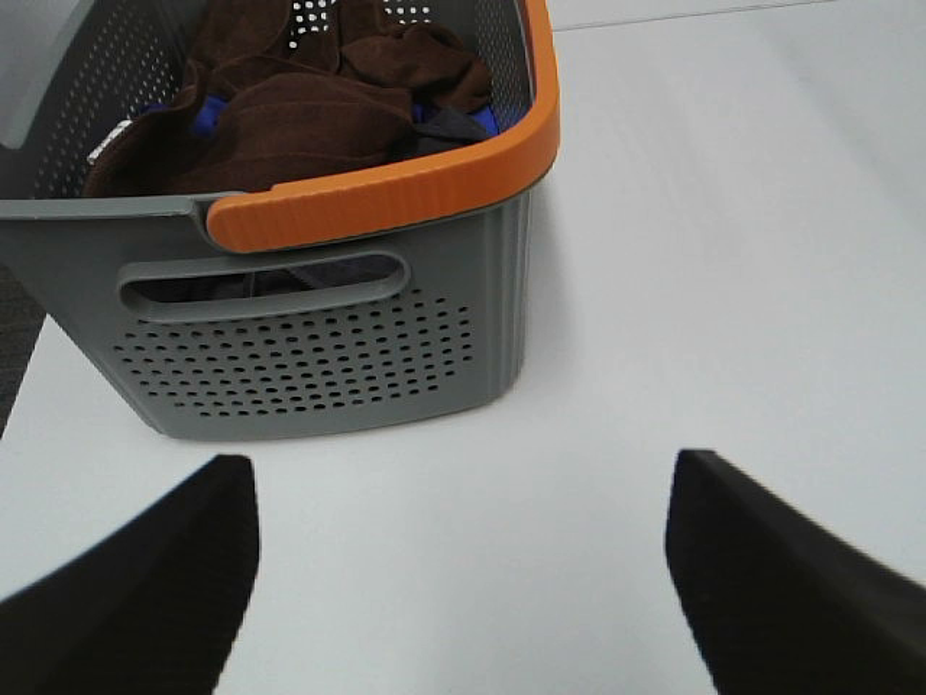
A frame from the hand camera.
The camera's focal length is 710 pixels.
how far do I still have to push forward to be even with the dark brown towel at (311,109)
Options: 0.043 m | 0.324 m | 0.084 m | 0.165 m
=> 0.324 m
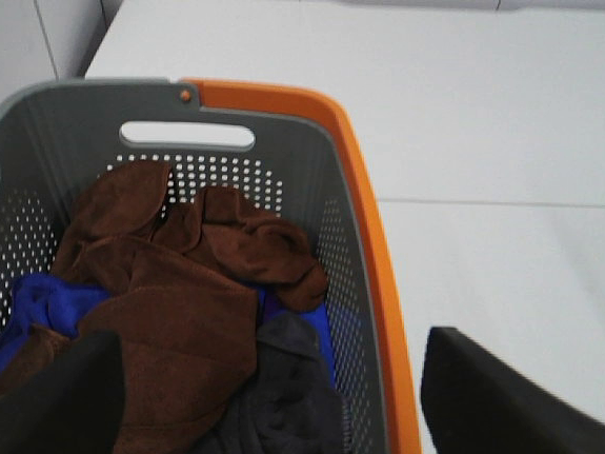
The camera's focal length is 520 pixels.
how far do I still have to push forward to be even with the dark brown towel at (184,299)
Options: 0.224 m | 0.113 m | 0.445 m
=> 0.224 m
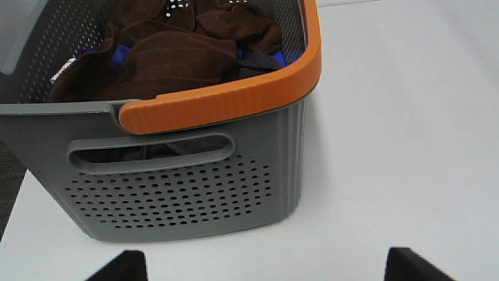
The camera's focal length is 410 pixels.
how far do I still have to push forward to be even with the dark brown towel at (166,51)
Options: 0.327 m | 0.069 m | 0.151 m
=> 0.327 m
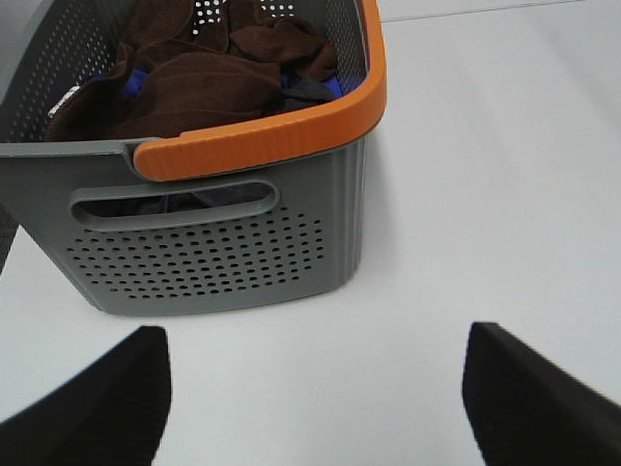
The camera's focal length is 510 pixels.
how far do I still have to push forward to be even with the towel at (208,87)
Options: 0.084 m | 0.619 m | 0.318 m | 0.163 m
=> 0.318 m
